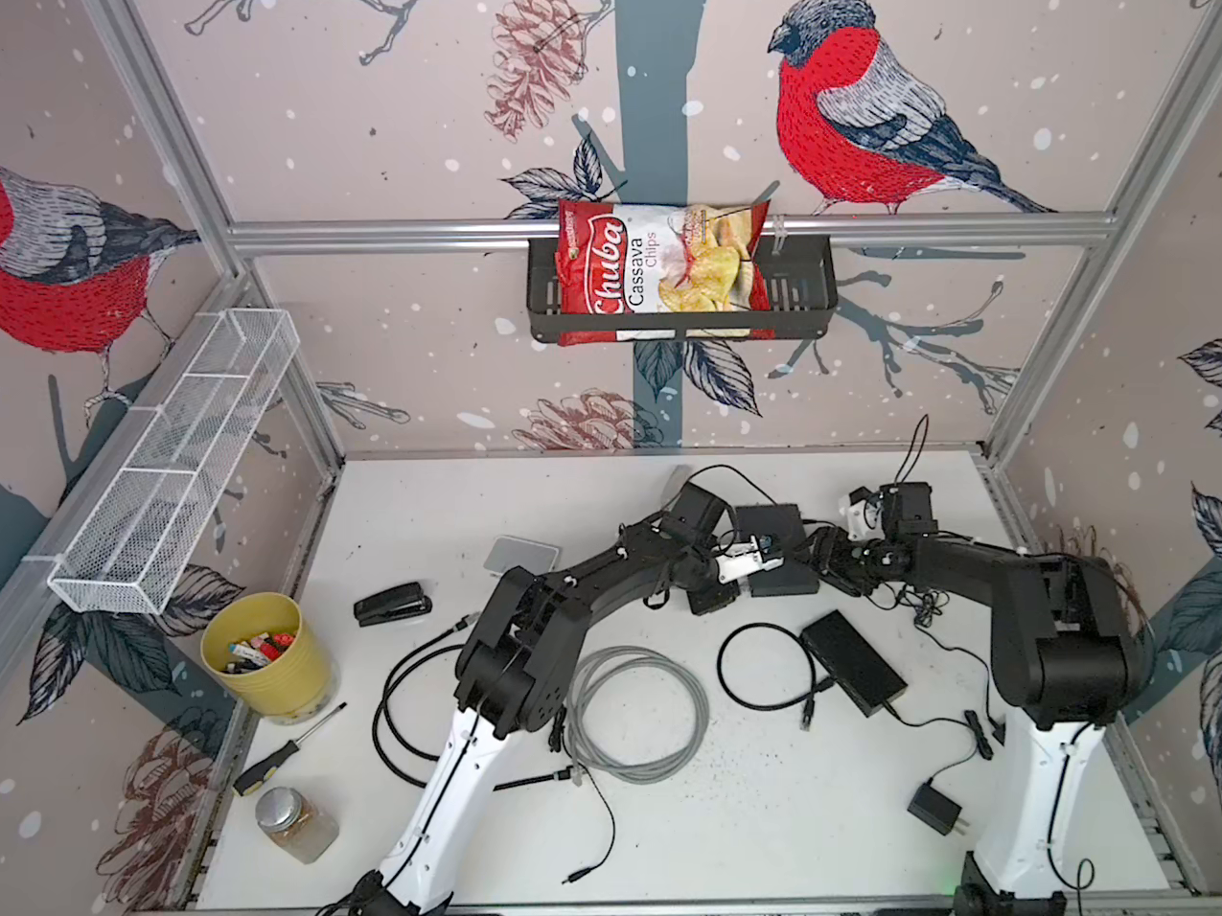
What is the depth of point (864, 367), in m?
1.16
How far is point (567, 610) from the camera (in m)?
0.63
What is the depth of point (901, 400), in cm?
120.7
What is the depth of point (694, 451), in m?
1.28
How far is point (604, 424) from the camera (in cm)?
123.9
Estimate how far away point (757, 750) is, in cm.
89.5
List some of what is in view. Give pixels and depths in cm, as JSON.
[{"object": "black coiled short cable", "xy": [807, 702], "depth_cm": 92.9}]
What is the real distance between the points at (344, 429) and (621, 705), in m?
0.70
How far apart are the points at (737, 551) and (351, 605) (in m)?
0.56
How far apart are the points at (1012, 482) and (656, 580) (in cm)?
82.1
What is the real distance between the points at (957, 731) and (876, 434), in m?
0.55
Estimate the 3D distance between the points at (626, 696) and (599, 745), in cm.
7.5
